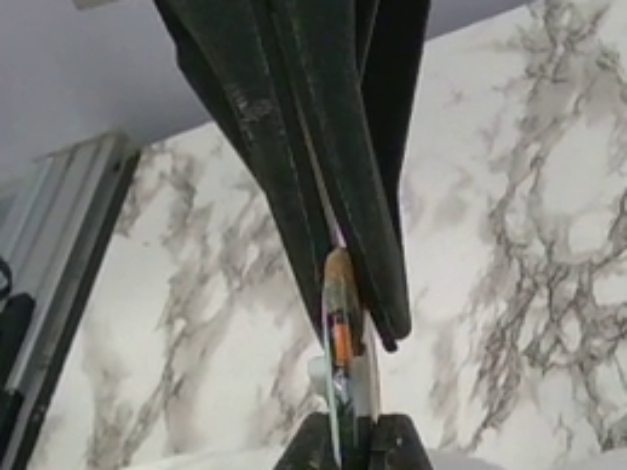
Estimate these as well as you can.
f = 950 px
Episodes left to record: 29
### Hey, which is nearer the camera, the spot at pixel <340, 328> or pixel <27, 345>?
spot at pixel <340, 328>

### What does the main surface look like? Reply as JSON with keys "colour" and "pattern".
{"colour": "white and grey", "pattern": "marbled"}

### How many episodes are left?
29 episodes

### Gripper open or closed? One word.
Closed

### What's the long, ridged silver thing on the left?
A metal rail

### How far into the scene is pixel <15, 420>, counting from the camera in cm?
62.1

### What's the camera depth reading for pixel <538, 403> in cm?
42.5

